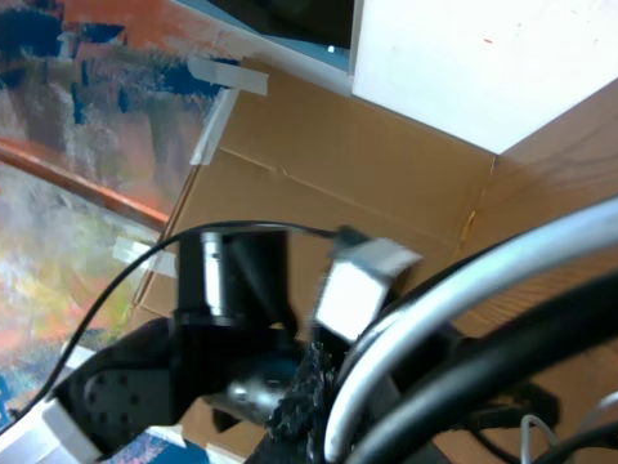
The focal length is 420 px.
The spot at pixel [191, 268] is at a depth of 0.262m.
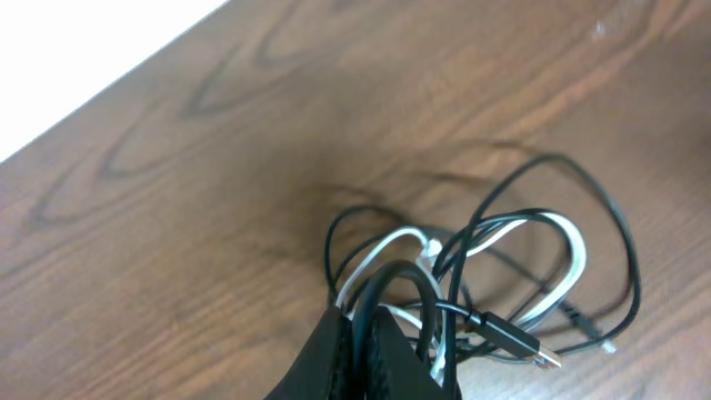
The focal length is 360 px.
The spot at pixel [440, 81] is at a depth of 0.338m.
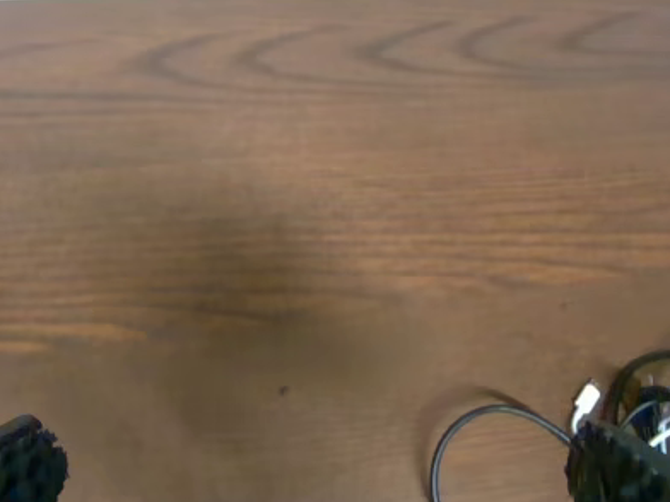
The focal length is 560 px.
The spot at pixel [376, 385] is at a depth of 0.357m.
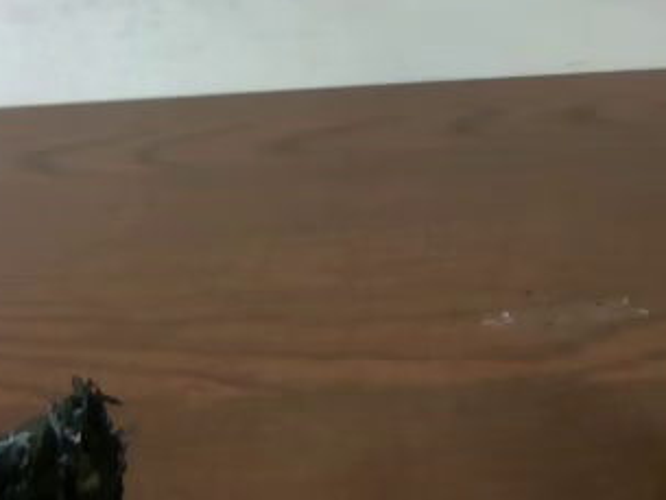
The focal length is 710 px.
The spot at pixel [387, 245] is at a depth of 0.416m.
